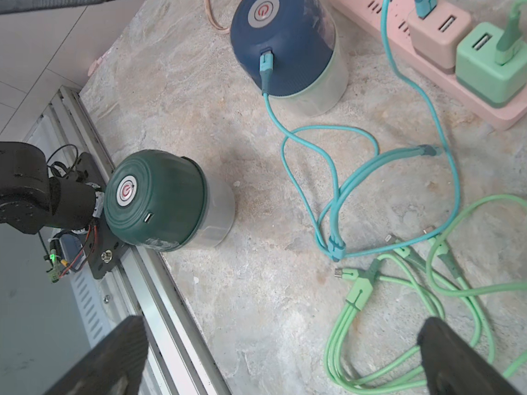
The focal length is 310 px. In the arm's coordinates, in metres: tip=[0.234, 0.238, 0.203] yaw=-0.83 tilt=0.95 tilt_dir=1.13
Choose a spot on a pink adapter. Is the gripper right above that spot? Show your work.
Pink adapter: pixel (433, 36)
Going straight down, the gripper lands at: (391, 307)
Offset right in the picture: about 0.062 m
Offset up in the picture: about 0.171 m
Picture right, in the arm's axes = (cos(yaw), sin(yaw)) = (cos(-0.83), sin(-0.83)) = (0.675, -0.738)
Picture up, in the arm's axes = (-sin(yaw), cos(yaw)) = (0.738, 0.675)
Move = offset right * picture right + offset up * picture up = 0.062 * (0.675, -0.738) + 0.171 * (0.738, 0.675) = (0.168, 0.070) m
Goal = tip + move = (0.234, 0.238) + (0.168, 0.070) = (0.402, 0.308) m
Length of the move = sqrt(0.168^2 + 0.070^2) = 0.182 m
Lined up (within 0.02 m)? 0.182 >= 0.02, so no
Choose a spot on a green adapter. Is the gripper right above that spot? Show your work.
Green adapter: pixel (495, 62)
Going straight down, the gripper lands at: (391, 307)
Offset right in the picture: about 0.095 m
Offset up in the picture: about 0.141 m
Picture right, in the arm's axes = (cos(yaw), sin(yaw)) = (cos(-0.83), sin(-0.83)) = (0.675, -0.738)
Picture up, in the arm's axes = (-sin(yaw), cos(yaw)) = (0.738, 0.675)
Move = offset right * picture right + offset up * picture up = 0.095 * (0.675, -0.738) + 0.141 * (0.738, 0.675) = (0.168, 0.025) m
Goal = tip + move = (0.234, 0.238) + (0.168, 0.025) = (0.402, 0.263) m
Length of the move = sqrt(0.168^2 + 0.025^2) = 0.170 m
Lined up (within 0.02 m)? 0.170 >= 0.02, so no
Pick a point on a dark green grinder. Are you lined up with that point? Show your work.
Dark green grinder: pixel (158, 196)
Going straight down, the gripper lands at: (391, 307)
Offset right in the picture: about -0.166 m
Offset up in the picture: about 0.080 m
Picture right, in the arm's axes = (cos(yaw), sin(yaw)) = (cos(-0.83), sin(-0.83)) = (0.675, -0.738)
Picture up, in the arm's axes = (-sin(yaw), cos(yaw)) = (0.738, 0.675)
Move = offset right * picture right + offset up * picture up = -0.166 * (0.675, -0.738) + 0.080 * (0.738, 0.675) = (-0.053, 0.177) m
Goal = tip + move = (0.234, 0.238) + (-0.053, 0.177) = (0.181, 0.415) m
Length of the move = sqrt((-0.053)^2 + 0.177^2) = 0.185 m
Lined up (within 0.02 m)? 0.185 >= 0.02, so no
